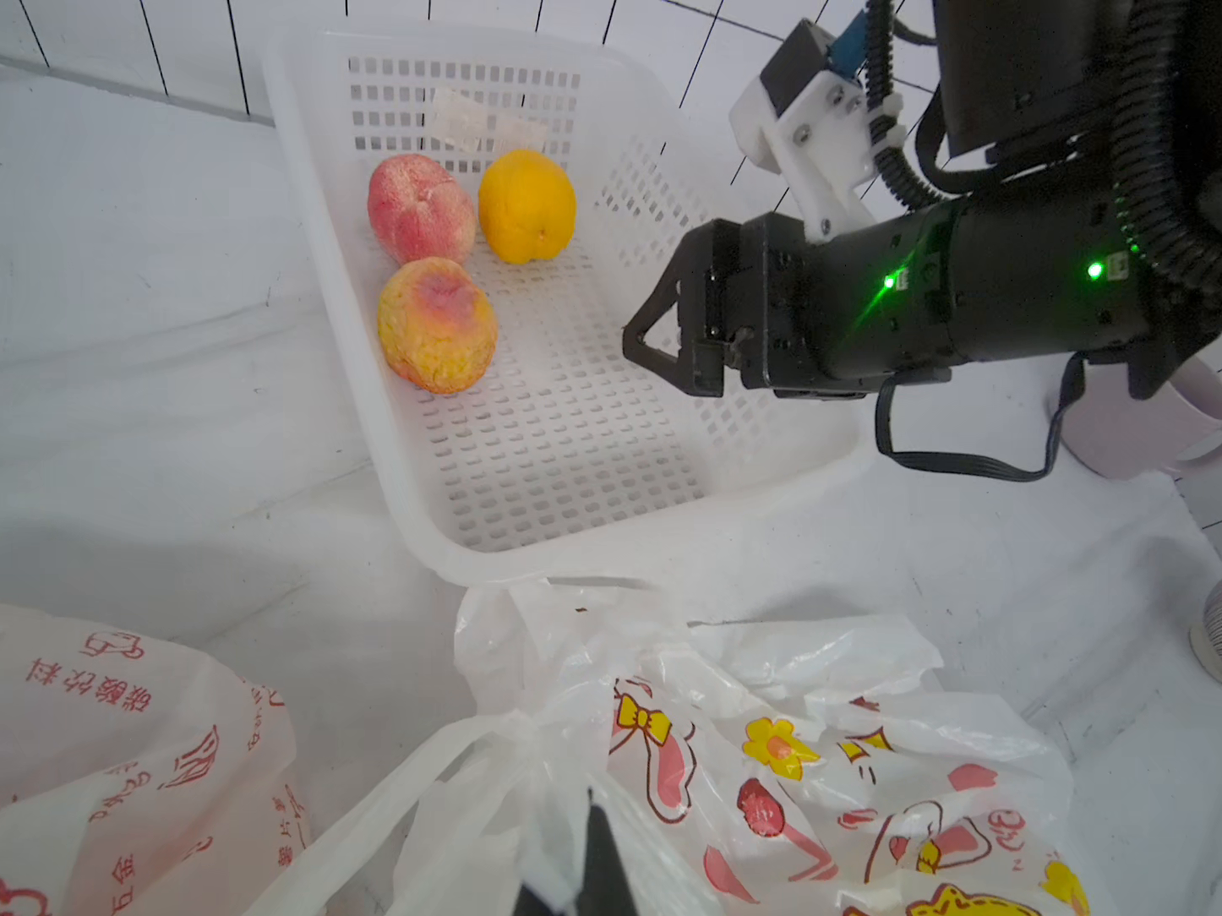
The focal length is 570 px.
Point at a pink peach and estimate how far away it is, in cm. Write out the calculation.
Position in the image: (422, 213)
Edges: (368, 208), (474, 208)
Size in pixels = 474 − 368 = 106 px
True size ≈ 6.6 cm
Distance = focal length × true size / size in pixels = 570 × 6.6 / 106 = 35.5 cm
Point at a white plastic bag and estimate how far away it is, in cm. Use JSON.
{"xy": [39, 847], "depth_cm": 13.4}
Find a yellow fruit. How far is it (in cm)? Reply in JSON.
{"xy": [529, 199], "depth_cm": 37.9}
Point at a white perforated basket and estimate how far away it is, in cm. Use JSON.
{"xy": [563, 470], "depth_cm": 36.3}
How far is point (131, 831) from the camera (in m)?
0.152
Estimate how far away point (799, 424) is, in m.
0.321
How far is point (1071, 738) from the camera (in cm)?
38.9
